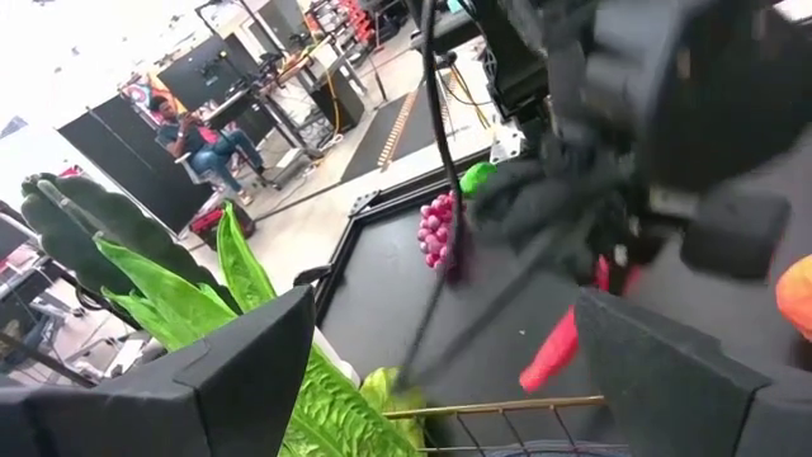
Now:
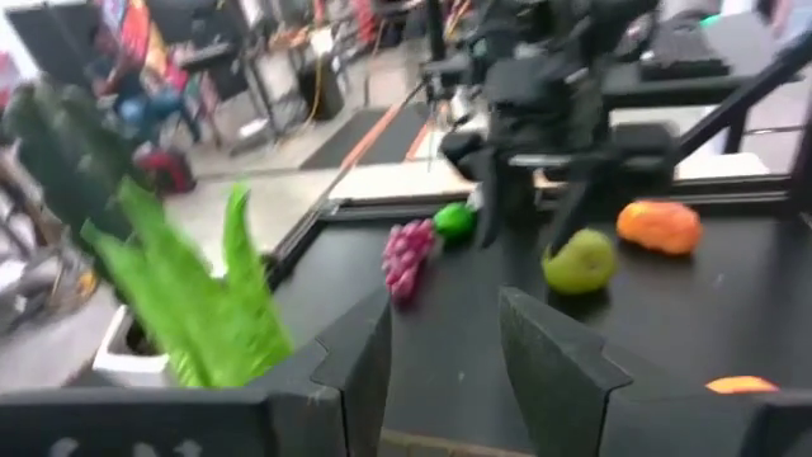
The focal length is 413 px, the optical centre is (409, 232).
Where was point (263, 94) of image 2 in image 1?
[288, 124]
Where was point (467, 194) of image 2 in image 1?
[489, 149]
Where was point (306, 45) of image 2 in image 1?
[312, 64]
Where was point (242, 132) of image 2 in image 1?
[280, 166]
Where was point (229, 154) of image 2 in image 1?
[274, 189]
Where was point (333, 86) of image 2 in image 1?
[348, 94]
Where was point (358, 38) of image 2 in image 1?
[358, 39]
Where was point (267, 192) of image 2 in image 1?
[317, 211]
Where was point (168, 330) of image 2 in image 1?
hidden
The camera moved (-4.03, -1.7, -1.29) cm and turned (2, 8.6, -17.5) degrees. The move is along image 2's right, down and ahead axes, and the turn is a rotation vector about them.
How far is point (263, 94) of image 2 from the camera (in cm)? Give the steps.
Match in image 1: (288, 124)
Lens distortion: small
Without the rotation = (288, 124) rotated by (-2, -8.6, 17.5) degrees = (258, 92)
Disparity in x = 258 - 263 = -5 px, too small to triangulate
Estimated depth ≈ 399.3 cm
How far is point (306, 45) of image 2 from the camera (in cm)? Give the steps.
Match in image 1: (312, 64)
Lens distortion: small
Without the rotation = (312, 64) rotated by (-2, -8.6, 17.5) degrees = (302, 43)
Disparity in x = 302 - 306 = -4 px, too small to triangulate
Estimated depth ≈ 401.4 cm
